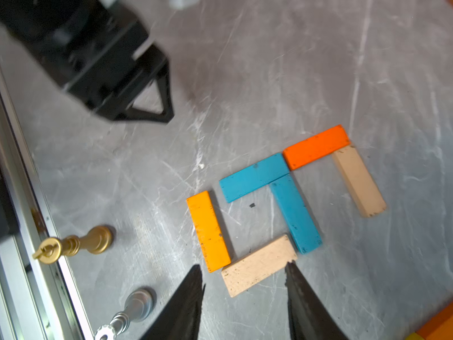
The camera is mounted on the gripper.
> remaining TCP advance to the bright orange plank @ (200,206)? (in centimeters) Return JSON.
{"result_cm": 13}
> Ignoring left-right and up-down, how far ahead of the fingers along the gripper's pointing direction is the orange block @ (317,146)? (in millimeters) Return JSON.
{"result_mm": 181}
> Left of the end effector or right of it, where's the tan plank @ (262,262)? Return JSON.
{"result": "right"}
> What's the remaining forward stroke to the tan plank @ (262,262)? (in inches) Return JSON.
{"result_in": 4}
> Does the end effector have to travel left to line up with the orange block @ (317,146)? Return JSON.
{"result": false}
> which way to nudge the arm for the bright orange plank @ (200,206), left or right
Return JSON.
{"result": "left"}
